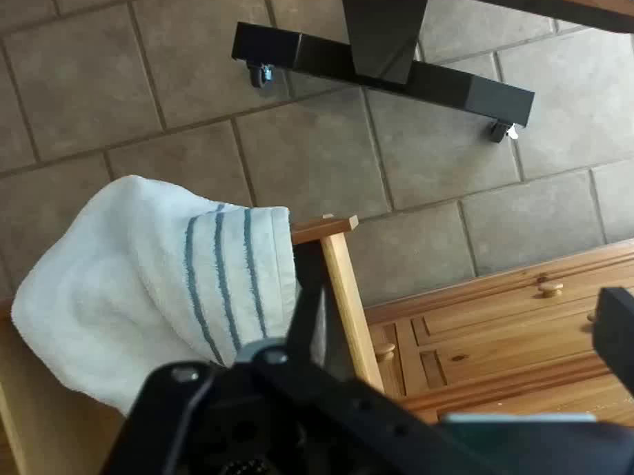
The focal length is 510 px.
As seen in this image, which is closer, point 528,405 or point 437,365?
point 528,405

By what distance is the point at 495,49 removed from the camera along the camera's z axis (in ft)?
3.598

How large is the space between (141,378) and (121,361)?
0.079 feet

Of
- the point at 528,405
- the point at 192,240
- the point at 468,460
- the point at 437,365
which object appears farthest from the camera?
the point at 437,365

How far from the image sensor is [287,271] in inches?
17.23

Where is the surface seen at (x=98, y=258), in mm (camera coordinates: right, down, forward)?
(-189, 19, 466)

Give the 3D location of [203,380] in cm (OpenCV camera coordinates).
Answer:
(-2.3, 3.0, 10.7)

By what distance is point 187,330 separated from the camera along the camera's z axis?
0.446 m

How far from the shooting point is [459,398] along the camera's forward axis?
0.615 metres

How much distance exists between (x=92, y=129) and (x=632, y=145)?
1238 millimetres

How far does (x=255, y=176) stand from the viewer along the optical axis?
119.5 centimetres

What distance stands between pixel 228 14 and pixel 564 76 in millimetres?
766

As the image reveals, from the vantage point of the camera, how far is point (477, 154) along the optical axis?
1.128 m

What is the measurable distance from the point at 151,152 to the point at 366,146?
499mm

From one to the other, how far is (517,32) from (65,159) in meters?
1.077

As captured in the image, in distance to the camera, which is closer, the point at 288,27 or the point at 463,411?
the point at 463,411

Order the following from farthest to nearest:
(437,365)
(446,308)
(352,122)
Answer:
1. (352,122)
2. (446,308)
3. (437,365)

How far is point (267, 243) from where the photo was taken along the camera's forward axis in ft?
1.423

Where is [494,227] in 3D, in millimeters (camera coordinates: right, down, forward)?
(414, -23, 1144)

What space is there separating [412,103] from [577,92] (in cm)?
36.8

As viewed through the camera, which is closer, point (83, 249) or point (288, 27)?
point (83, 249)

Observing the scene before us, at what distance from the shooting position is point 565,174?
3.634ft

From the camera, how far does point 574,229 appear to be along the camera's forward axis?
3.675 feet
